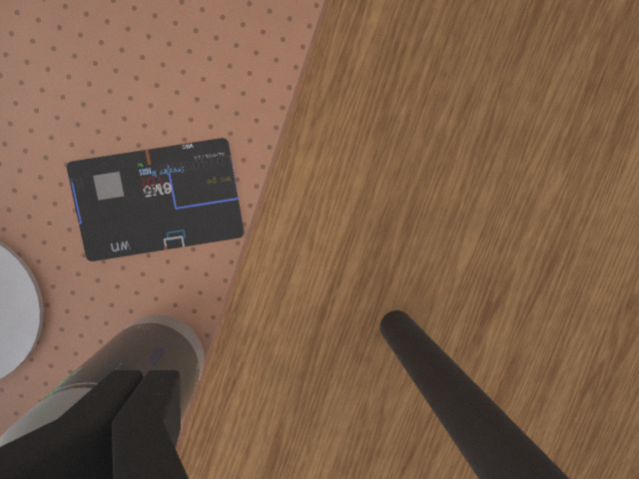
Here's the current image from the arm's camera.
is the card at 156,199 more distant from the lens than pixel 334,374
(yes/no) No
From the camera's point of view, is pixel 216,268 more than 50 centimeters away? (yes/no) No
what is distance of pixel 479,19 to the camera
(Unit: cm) Around 112.7 centimeters
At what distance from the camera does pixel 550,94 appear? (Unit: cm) Around 116.3 centimeters
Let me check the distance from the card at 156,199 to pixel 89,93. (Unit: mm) Around 64 millimeters
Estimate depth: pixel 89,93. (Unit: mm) Around 223 millimeters
